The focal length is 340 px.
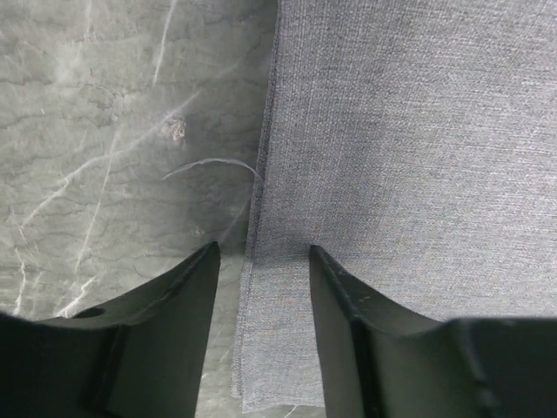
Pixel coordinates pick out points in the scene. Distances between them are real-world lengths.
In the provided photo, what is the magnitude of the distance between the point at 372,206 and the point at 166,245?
0.091 metres

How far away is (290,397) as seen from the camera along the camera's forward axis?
0.220 m

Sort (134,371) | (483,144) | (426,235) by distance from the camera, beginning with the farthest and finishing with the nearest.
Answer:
(426,235)
(483,144)
(134,371)

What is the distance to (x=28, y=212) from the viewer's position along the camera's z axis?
0.456ft

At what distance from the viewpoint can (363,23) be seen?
10.7 centimetres

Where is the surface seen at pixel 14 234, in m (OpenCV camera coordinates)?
(-0.113, 0.010, 0.145)

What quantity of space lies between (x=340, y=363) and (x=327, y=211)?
0.254 feet

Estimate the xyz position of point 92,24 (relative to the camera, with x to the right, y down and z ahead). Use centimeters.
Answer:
(-5.7, -5.8, 10.5)

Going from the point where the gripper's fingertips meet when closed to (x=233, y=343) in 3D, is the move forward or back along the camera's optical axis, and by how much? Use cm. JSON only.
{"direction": "forward", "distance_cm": 3.9}

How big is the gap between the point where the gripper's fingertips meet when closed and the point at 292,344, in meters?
0.072

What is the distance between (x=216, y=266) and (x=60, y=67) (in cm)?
8.8

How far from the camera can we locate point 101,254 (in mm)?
152

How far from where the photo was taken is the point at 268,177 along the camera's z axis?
134 millimetres

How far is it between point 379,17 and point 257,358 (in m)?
0.177

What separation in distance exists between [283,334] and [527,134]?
0.478 feet

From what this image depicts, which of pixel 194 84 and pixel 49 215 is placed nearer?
pixel 194 84

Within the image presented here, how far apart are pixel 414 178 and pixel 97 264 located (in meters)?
0.143

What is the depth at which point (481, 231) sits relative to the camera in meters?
0.152

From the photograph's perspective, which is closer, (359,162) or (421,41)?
(421,41)

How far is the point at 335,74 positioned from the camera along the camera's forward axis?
0.115 metres

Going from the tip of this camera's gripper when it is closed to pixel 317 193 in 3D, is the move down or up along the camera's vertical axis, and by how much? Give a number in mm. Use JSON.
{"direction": "up", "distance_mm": 25}

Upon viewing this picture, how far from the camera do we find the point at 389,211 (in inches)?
5.69

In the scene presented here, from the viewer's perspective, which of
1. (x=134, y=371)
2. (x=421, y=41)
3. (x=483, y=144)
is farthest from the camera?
(x=483, y=144)

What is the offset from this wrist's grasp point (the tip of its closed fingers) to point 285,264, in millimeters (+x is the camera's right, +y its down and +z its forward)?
(10, 7, 9)

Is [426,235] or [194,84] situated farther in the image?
[426,235]

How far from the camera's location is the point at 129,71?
11.2 cm

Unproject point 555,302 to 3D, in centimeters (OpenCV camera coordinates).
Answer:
(14.9, 4.9, 18.1)
